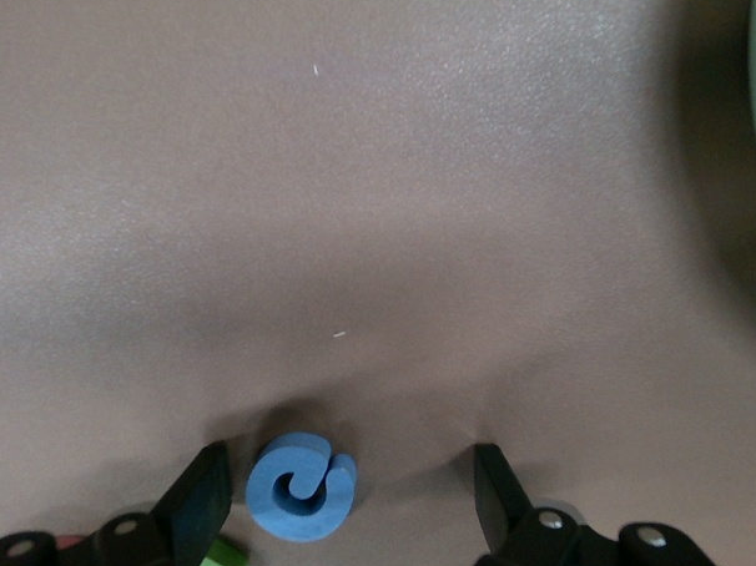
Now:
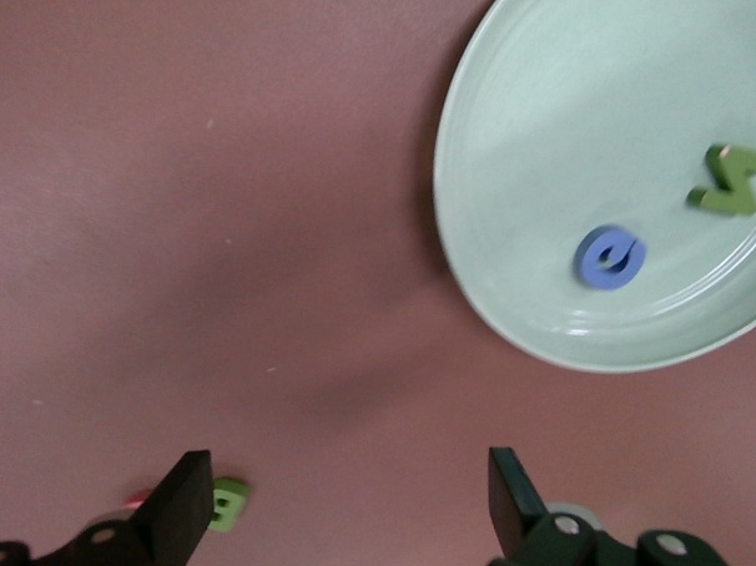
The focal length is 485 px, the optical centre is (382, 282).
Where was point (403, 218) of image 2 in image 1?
[634, 75]
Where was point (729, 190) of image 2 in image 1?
out of view
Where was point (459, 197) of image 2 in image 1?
out of view
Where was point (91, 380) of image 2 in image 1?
[24, 304]
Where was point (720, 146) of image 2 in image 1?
out of view
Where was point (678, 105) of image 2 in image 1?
out of view
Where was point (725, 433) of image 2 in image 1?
out of view
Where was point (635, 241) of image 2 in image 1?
out of view
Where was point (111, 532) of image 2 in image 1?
on the gripper
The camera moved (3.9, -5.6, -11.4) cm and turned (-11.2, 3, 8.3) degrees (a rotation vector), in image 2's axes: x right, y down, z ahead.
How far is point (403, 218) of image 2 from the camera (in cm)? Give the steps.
Same point in image 1: (634, 75)
Lens distortion: small
Corrected for the turn = (634, 75) rotated by (11.2, -3, -8.3) degrees = (588, -79)
Disparity in y = -79 − 218 = -297 px
Pixels from centre = -79 − 282 = -361 px
Depth = (focal length × move down − pixels from centre × move ahead) ÷ disparity = (485 × (-5.6) − (-361) × (-11.4)) ÷ (-297) = (-2716 − 4115.4) ÷ (-297) = -6831.4 ÷ (-297) = 23.0 cm
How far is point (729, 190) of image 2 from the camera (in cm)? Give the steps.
Same point in image 1: out of view, so can't triangulate
Depth ≈ 22.6 cm
